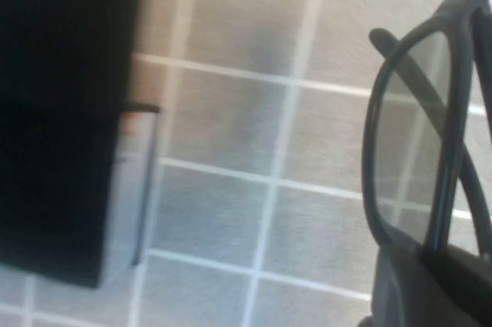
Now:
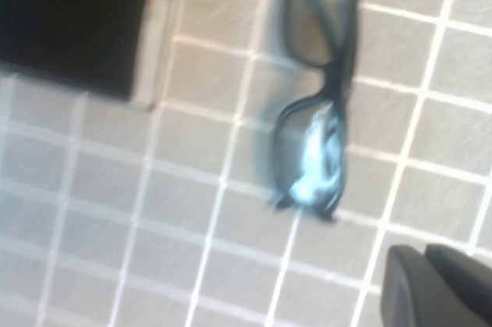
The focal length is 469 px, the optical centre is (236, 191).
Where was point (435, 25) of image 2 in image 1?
out of view
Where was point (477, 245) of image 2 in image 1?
out of view
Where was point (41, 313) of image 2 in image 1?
out of view
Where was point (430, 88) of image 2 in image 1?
out of view
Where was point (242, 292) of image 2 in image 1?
out of view
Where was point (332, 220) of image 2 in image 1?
out of view
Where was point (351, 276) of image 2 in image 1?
out of view
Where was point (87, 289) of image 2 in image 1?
out of view
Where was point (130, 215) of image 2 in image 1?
out of view
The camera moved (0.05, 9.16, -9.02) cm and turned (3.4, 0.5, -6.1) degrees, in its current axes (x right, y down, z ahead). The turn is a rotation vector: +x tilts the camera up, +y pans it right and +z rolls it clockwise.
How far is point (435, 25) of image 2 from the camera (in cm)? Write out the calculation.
Match in image 1: out of view, so can't triangulate
Depth by eye ≈ 25.9 cm
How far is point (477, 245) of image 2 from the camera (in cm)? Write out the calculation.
Match in image 1: out of view, so can't triangulate
Depth by eye ≈ 26.5 cm
